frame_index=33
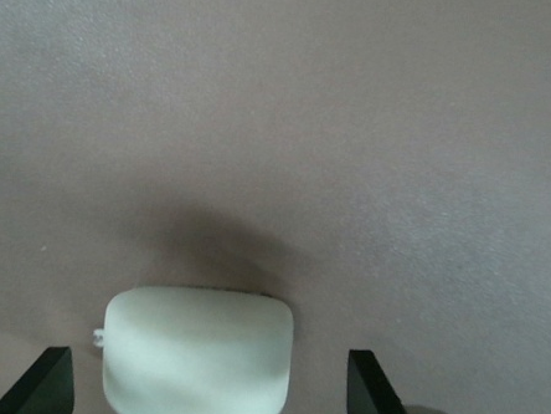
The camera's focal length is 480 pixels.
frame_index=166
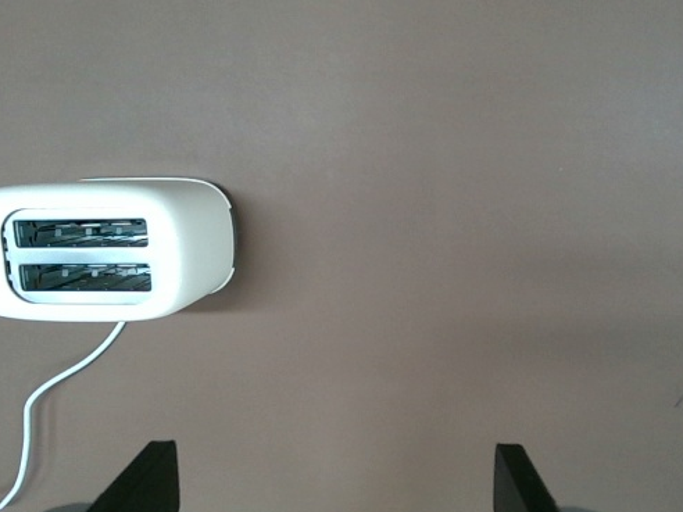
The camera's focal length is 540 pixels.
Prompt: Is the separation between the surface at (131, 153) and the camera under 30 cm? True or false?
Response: False

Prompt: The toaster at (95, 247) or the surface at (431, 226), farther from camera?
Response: surface at (431, 226)

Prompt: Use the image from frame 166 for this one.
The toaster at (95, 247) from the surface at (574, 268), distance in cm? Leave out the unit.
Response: 50.8

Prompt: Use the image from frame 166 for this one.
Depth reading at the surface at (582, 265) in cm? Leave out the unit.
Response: 60.6

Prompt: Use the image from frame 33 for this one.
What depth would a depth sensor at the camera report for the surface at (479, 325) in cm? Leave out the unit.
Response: 18.4

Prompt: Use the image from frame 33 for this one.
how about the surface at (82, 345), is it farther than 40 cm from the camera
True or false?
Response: False

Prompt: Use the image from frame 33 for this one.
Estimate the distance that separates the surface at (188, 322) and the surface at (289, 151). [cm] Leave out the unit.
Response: 6.5

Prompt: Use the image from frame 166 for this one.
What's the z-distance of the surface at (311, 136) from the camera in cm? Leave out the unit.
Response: 62.0

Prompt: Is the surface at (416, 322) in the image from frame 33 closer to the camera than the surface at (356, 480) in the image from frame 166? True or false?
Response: True

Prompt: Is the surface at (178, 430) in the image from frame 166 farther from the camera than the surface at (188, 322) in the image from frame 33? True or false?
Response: True

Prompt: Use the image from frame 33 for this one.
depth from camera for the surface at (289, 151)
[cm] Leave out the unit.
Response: 16.4

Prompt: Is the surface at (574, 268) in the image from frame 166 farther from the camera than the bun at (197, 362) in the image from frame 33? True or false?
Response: True

